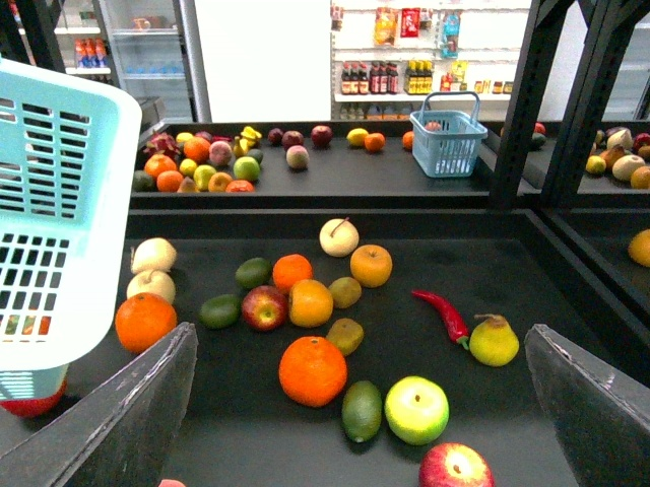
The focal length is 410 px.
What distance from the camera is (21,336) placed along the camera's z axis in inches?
17.43

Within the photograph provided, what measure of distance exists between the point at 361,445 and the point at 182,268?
22.11 inches

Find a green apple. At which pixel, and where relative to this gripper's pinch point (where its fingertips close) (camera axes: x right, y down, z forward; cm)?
(416, 409), offset (11.3, 19.1, 43.2)

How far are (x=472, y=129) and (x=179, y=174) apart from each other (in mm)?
997

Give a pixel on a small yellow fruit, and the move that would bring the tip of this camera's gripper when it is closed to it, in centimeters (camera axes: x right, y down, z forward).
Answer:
(356,136), offset (12.2, -48.5, 156.5)

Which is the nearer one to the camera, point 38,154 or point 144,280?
point 38,154

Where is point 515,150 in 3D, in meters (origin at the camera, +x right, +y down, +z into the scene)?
(0.464, -0.239, 0.981)

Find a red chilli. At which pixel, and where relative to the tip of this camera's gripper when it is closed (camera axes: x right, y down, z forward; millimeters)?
(442, 312), offset (211, 98, 655)

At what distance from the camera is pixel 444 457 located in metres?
0.480

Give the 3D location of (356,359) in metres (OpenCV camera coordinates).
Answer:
(0.052, 0.185, 0.670)

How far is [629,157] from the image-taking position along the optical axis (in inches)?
54.46

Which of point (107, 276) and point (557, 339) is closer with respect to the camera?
point (557, 339)

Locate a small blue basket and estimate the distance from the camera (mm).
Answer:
[447,140], 1316 mm

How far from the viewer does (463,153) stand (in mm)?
1345

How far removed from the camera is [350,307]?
78.7 centimetres

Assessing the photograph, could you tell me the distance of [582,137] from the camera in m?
0.953

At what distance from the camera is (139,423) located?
7.5 centimetres

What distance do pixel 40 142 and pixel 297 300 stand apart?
44.0cm

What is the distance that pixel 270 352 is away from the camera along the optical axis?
2.250ft

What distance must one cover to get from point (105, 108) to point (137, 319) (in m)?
0.363
